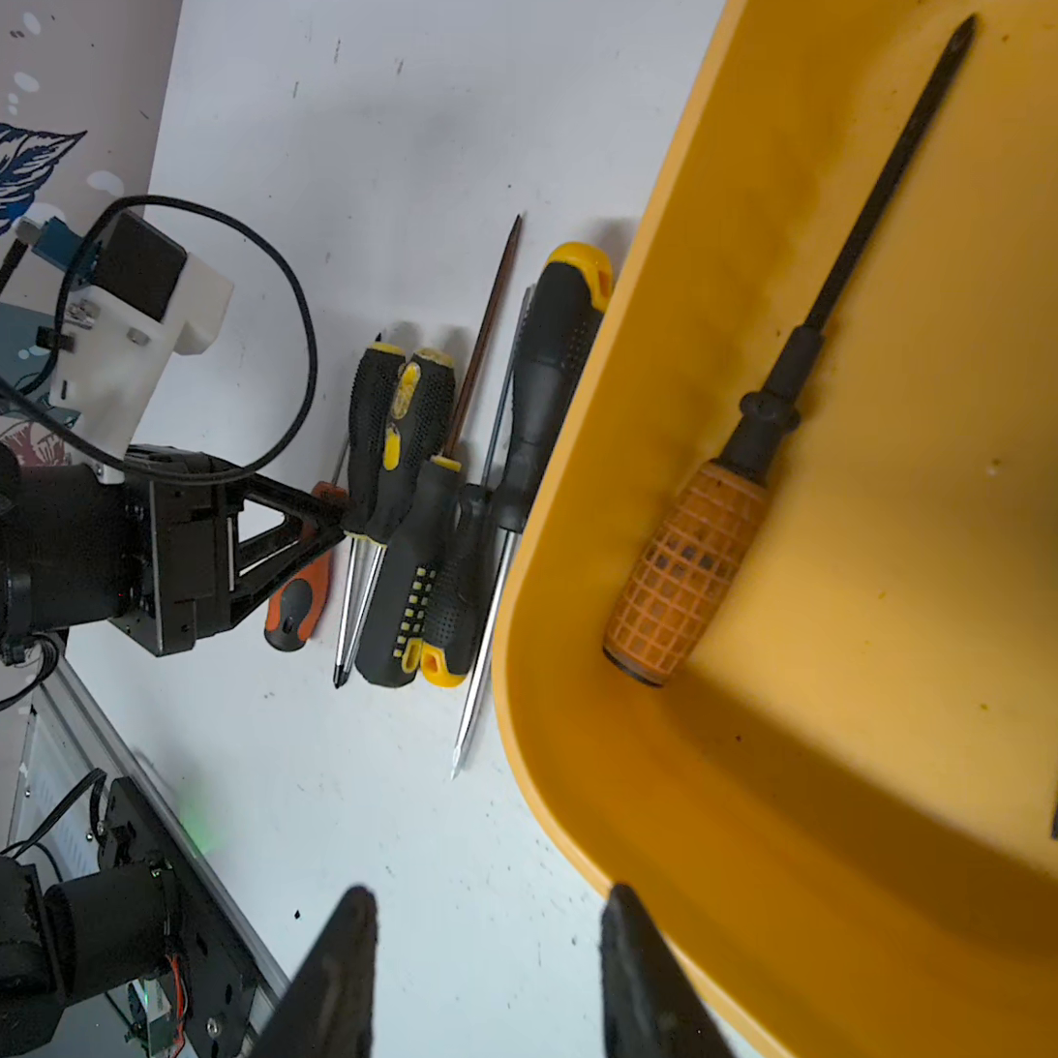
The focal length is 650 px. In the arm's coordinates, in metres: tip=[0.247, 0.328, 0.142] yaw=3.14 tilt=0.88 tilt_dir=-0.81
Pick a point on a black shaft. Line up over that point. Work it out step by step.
Black shaft: at (867, 218)
Spot straight below the gripper: (751, 783)
Error right in the image ≈ 0.039 m
Error up in the image ≈ 0.146 m
Image right, in the arm's axes = (cos(yaw), sin(yaw)) = (cos(3.14), sin(3.14)) = (-1.000, 0.002)
Image up, in the arm's axes = (-sin(yaw), cos(yaw)) = (-0.002, -1.000)
Move = error right × image right + error up × image up = 0.039 × (-1.000, 0.002) + 0.146 × (-0.002, -1.000) = (-0.039, -0.146) m
New position = tip + move = (0.247, 0.328) + (-0.039, -0.146) = (0.208, 0.182) m
Distance to move = √((-0.039)² + (-0.146)²) = 0.151 m
Lined up before the move (within 0.02 m)? 0.151 ≥ 0.02, so no
